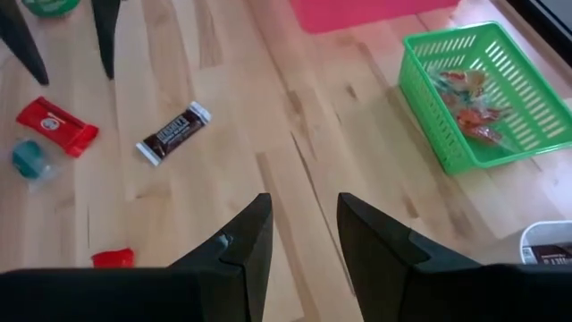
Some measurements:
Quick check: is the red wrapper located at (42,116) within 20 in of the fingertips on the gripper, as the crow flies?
Yes.

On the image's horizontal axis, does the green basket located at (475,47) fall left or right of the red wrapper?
right

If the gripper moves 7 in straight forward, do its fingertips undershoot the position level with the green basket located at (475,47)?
Yes.

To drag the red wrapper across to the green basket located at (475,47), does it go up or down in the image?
up

